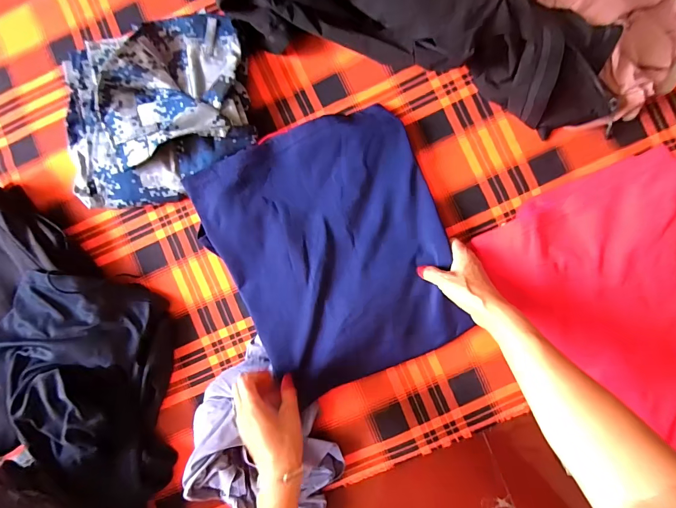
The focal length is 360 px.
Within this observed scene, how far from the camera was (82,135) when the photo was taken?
0.53 metres

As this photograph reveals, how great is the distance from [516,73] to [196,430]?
64.5cm

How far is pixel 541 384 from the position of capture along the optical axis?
1.161 ft

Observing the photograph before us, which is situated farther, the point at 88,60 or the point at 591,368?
the point at 88,60

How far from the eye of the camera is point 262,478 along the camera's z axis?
1.294 feet

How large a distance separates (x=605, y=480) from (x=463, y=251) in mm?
260

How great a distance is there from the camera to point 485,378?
51.9 centimetres

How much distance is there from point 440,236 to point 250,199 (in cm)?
27.3

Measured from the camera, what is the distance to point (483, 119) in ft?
1.72

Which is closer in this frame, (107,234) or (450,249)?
(450,249)

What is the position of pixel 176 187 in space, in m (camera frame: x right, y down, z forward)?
(-0.234, -0.097, 0.519)

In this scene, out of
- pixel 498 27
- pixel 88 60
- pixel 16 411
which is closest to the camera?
pixel 498 27

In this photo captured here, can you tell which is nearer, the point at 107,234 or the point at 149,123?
the point at 149,123

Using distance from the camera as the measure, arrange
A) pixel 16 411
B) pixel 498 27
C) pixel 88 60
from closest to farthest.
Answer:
pixel 498 27, pixel 16 411, pixel 88 60

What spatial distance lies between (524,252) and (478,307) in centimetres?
11.5

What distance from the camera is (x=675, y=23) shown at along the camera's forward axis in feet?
1.59

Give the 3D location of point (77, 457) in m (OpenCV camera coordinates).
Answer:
(-0.359, 0.281, 0.492)

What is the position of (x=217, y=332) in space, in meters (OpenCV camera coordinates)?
(-0.183, 0.119, 0.544)

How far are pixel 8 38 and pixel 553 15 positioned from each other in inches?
31.28

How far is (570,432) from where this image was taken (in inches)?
12.85

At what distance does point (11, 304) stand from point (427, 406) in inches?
24.26

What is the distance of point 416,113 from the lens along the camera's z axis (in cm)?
52.9

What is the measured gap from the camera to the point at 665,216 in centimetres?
44.1
